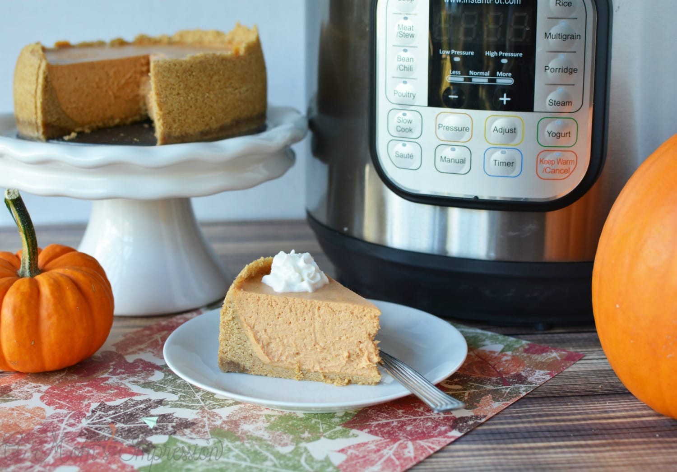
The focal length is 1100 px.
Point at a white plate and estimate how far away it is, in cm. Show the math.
Location: (307, 395)
Edges: (174, 370), (466, 354)
Size in the image = √((466 - 174)² + (370 - 354)²) = 292 px
Real size ≈ 18.3 cm
Distance from the camera = focal length · real size / size in the image = 1100 · 18.3 / 292 = 68.9 cm
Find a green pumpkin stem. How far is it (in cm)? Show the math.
Location: (24, 233)
Edges: (13, 188), (34, 276)
Size in the image = √((34 - 13)² + (276 - 188)²) = 90 px
Real size ≈ 5.9 cm
Distance from the camera = focal length · real size / size in the image = 1100 · 5.9 / 90 = 72.1 cm
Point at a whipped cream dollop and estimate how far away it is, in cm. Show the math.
Location: (294, 273)
Edges: (263, 275), (326, 276)
Size in the image = √((326 - 263)² + (276 - 275)²) = 63 px
Real size ≈ 4.0 cm
Distance from the camera = focal length · real size / size in the image = 1100 · 4.0 / 63 = 69.8 cm
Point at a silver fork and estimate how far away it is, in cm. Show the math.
Location: (419, 385)
Edges: (380, 357), (456, 409)
Size in the image = √((456 - 380)² + (409 - 357)²) = 92 px
Real size ≈ 5.4 cm
Distance from the camera = focal length · real size / size in the image = 1100 · 5.4 / 92 = 64.6 cm
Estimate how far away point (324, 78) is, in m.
0.799
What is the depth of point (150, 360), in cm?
72.9
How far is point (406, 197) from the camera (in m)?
0.742
